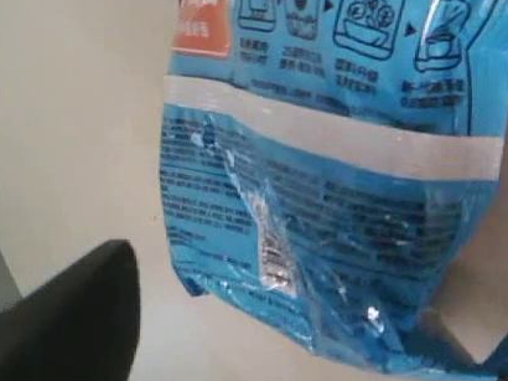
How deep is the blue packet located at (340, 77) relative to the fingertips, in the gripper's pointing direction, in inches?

approx. 1.2 in

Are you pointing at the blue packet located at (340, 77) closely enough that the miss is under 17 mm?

nope

